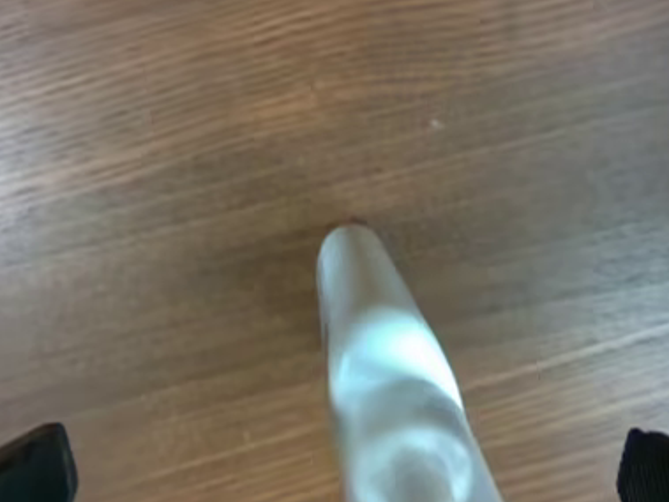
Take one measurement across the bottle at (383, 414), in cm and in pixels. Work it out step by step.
True size ≈ 2.9 cm
Endpoints: (336, 433), (456, 385)
Apparent size = sqrt((456 - 336)^2 + (433 - 385)^2) = 129 px
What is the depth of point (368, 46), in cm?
20.1
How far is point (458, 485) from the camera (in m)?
0.111
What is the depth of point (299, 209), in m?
0.215
